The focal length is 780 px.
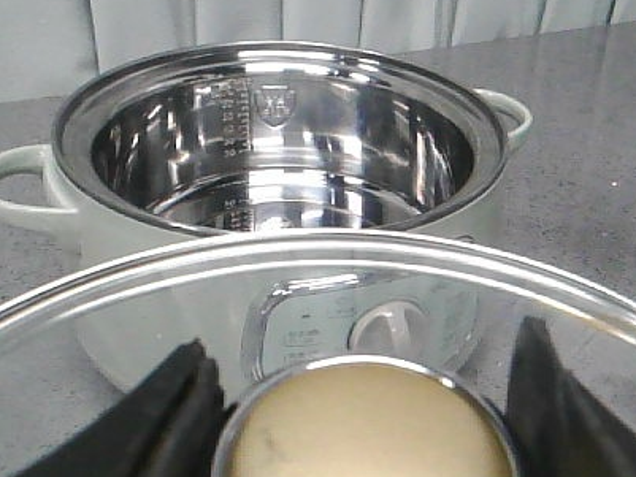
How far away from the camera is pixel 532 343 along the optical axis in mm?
113

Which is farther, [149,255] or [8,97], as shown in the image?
[8,97]

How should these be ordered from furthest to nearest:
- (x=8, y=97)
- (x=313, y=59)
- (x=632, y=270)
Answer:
(x=8, y=97) → (x=632, y=270) → (x=313, y=59)

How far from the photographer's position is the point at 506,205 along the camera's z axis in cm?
61.4

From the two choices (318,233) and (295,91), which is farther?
(295,91)

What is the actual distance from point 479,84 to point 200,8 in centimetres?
29.9

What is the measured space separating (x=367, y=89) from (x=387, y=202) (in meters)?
0.07

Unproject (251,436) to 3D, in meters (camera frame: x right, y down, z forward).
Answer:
(-0.008, 0.025, 0.101)

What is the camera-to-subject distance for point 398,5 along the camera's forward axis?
87.0cm

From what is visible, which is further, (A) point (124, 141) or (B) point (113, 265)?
(A) point (124, 141)

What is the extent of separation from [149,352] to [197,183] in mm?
214

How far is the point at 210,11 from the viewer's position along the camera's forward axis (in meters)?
0.78

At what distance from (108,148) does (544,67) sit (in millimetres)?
598

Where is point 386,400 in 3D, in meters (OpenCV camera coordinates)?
(0.009, 0.022, 0.104)

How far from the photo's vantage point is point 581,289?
0.17 metres

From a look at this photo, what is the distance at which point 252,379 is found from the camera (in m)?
0.26

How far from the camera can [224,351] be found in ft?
0.84

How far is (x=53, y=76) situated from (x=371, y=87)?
1.234ft

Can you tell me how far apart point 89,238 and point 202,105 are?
0.550 ft

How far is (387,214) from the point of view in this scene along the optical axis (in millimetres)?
496

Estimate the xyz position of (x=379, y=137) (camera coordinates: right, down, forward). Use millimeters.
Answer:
(40, -66, 506)

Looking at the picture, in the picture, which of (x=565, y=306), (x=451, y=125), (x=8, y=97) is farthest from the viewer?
(x=8, y=97)

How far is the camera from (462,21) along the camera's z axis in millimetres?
919
